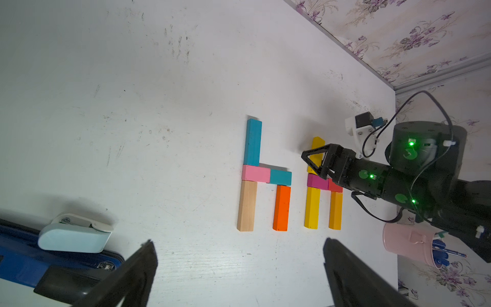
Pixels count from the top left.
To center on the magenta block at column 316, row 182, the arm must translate right.
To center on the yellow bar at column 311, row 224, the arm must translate right.
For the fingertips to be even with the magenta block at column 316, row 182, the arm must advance 28.2 cm.
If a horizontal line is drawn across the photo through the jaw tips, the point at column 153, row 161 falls above it.
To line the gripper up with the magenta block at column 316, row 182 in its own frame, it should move 17.9 cm right and 16.6 cm down.
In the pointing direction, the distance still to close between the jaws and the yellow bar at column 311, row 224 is 22.6 cm.
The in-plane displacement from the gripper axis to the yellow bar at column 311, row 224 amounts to 16.0 cm right and 23.8 cm down.
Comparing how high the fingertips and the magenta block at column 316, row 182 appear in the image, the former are lower.
